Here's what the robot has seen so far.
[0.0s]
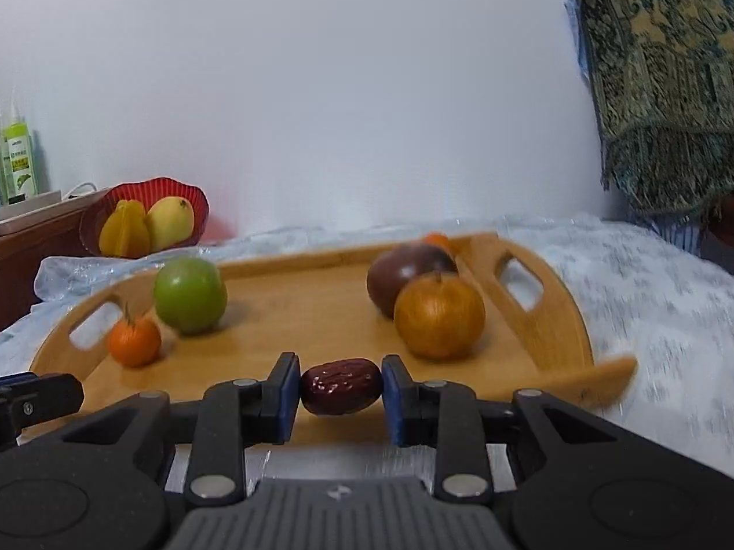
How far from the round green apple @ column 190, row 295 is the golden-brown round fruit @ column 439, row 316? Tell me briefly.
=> About 17.8 cm apart.
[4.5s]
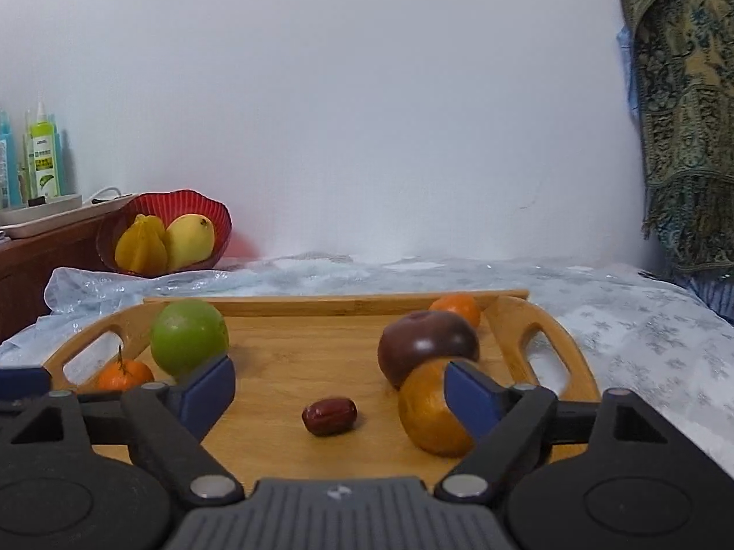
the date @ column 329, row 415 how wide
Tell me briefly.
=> I'd say 3.2 cm.
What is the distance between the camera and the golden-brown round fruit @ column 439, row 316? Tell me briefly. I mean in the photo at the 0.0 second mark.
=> Roughly 23.0 cm.
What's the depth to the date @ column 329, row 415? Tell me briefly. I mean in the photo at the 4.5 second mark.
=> Maybe 23.0 cm.
